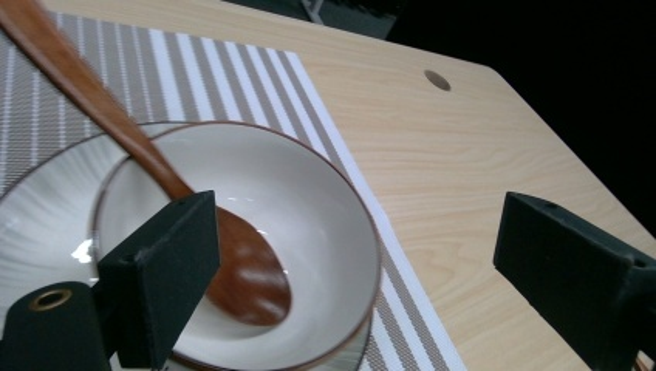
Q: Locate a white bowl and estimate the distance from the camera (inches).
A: column 317, row 192, 7.2 inches
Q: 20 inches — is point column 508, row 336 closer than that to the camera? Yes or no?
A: Yes
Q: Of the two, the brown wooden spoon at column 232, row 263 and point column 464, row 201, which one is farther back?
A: Point column 464, row 201
